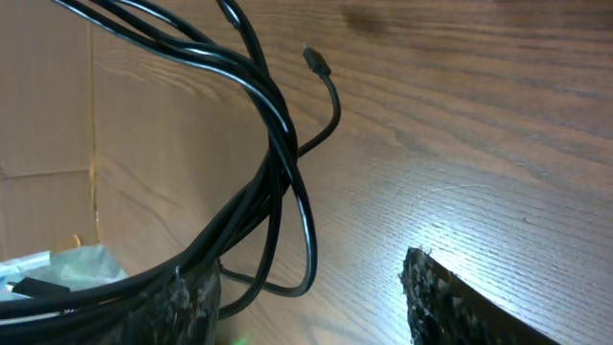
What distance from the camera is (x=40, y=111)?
26.68 inches

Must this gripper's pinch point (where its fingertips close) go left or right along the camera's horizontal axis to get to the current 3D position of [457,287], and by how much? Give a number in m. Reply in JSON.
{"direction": "right", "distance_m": 0.035}

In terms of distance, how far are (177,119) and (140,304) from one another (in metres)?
0.46

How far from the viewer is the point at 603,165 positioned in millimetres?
172

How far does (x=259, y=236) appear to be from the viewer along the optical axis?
38.0cm

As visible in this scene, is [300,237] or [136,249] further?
[136,249]

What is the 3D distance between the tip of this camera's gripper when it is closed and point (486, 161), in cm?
17.5

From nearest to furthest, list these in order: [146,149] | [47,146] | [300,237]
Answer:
[300,237] < [146,149] < [47,146]

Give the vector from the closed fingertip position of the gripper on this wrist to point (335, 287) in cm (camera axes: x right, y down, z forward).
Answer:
(3.2, 8.1, 21.6)

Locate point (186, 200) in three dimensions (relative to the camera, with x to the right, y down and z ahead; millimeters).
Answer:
(-185, 47, 490)

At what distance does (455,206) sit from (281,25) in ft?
0.78

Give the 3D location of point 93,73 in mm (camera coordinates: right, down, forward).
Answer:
(-481, -224, 705)

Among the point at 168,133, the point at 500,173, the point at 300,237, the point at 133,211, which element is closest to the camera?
the point at 500,173

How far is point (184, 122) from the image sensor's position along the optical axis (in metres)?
0.47

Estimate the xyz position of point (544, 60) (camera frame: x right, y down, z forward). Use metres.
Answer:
(0.144, -0.066, 0.184)

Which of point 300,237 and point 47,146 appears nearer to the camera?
point 300,237

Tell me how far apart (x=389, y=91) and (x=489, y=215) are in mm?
117

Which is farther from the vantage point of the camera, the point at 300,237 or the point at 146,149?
the point at 146,149

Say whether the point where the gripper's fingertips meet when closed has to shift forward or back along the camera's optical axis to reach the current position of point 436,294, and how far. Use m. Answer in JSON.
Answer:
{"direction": "back", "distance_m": 0.017}

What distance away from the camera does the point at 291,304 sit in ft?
1.17

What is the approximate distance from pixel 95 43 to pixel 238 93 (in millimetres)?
521

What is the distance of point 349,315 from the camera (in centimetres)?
30.3

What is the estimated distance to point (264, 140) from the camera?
35.4 centimetres

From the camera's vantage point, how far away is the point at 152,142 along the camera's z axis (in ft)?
1.79

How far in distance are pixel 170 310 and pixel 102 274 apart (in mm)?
1026

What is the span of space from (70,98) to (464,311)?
87.9 cm

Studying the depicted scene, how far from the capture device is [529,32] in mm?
187
